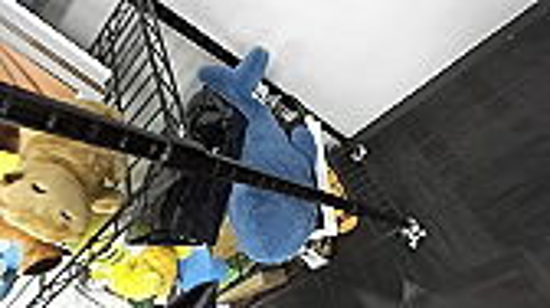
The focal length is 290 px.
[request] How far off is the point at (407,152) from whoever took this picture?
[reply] 1089 mm.
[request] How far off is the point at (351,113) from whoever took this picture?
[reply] 1041 mm.
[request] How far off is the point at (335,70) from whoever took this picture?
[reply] 849 mm.
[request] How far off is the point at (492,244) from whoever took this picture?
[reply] 872 mm.
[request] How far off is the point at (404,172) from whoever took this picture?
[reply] 1079 mm.
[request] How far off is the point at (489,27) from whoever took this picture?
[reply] 905 mm.
